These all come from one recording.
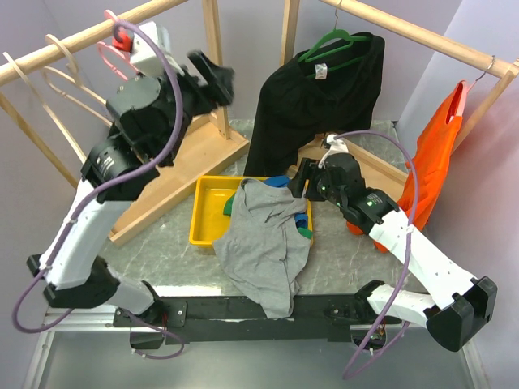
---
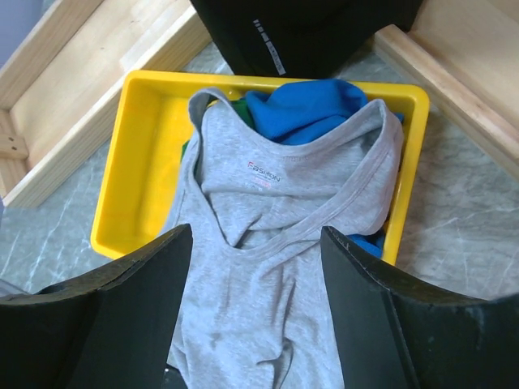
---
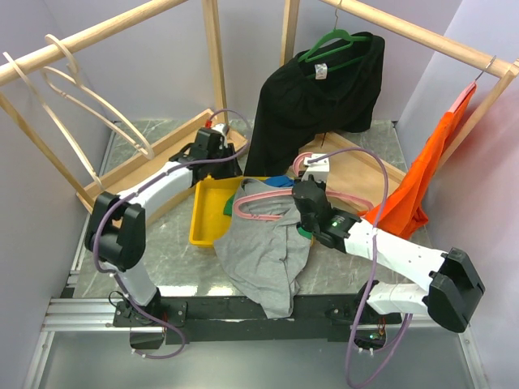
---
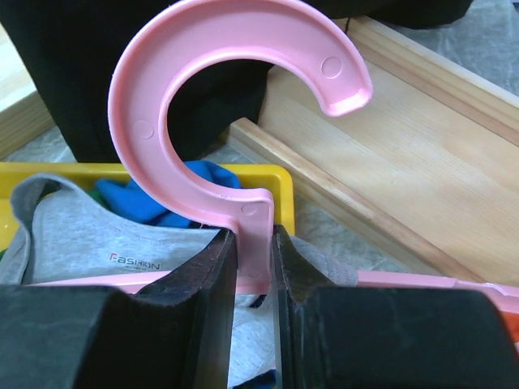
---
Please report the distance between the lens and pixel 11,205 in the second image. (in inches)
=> Approximately 21.1 inches.
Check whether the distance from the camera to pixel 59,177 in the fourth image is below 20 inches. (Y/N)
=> Y.
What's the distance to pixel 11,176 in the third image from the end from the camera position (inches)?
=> Looks like 21.8 inches.
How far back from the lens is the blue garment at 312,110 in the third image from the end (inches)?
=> Approximately 10.8 inches.
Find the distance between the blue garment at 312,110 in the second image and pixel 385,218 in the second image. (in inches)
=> Roughly 4.4 inches.
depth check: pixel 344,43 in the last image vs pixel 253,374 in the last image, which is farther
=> I'd go with pixel 253,374 in the last image.
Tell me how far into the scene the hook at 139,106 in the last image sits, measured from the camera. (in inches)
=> Roughly 3.6 inches from the viewpoint.
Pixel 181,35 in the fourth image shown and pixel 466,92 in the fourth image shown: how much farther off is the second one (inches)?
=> My estimate is 11.8 inches.
